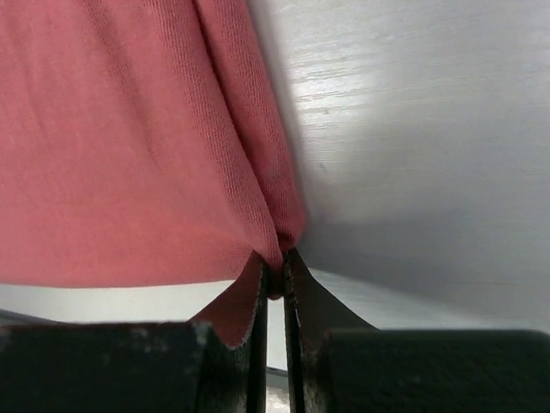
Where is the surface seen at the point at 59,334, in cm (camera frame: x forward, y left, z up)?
(3.5, 1.8, -1.1)

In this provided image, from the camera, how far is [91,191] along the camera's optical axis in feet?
0.555

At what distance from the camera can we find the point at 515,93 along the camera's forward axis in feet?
0.302

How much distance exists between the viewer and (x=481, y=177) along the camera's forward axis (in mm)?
106

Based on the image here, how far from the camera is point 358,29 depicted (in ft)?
0.325

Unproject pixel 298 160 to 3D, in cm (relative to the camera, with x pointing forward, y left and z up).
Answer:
(12.8, -0.7, 1.4)

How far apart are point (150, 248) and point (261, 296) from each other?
0.083 m

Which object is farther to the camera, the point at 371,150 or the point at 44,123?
the point at 44,123

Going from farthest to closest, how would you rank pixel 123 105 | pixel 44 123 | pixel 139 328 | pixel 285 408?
pixel 285 408 > pixel 44 123 > pixel 123 105 > pixel 139 328

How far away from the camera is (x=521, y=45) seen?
0.284 ft

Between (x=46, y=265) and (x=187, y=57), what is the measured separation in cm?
15.6

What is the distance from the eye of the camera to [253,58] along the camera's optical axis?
0.371 ft

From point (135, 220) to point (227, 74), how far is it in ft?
0.261

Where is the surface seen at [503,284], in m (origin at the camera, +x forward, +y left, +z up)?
(0.120, -0.068, -0.023)

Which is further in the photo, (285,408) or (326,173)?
(285,408)

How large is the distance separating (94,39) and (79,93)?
0.076ft

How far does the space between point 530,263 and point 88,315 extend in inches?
9.50

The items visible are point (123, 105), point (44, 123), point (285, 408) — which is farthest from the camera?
point (285, 408)

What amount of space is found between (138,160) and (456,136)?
4.15 inches

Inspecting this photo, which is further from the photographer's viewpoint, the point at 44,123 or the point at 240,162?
the point at 44,123

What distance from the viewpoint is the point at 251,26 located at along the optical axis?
0.110 metres

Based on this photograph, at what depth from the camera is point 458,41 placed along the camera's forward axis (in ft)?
0.299

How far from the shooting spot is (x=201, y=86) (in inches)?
4.68
